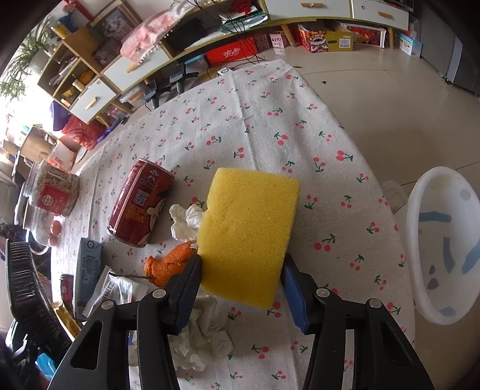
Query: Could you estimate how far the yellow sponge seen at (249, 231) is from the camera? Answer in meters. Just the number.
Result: 0.115
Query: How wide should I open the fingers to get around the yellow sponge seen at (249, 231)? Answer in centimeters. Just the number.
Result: 6.0
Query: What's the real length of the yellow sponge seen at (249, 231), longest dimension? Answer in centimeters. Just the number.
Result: 9.0
